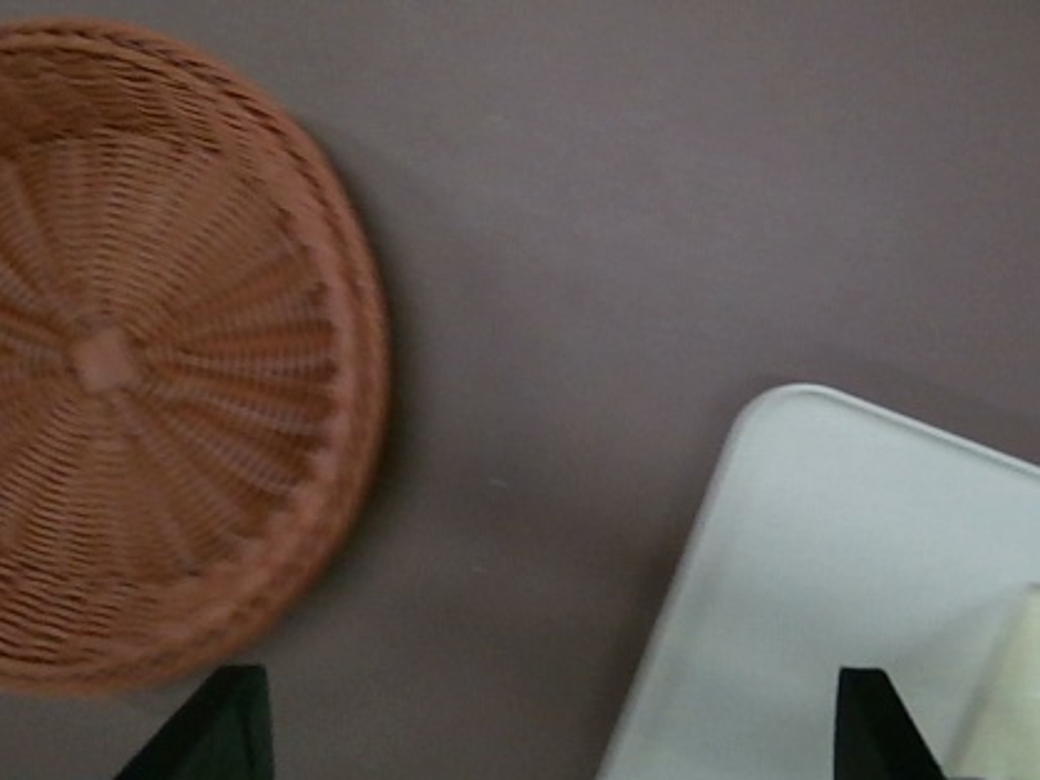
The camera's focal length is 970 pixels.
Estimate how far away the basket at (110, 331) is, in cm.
41.7
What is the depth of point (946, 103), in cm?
44.2
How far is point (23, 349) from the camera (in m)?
0.46
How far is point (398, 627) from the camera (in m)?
0.46
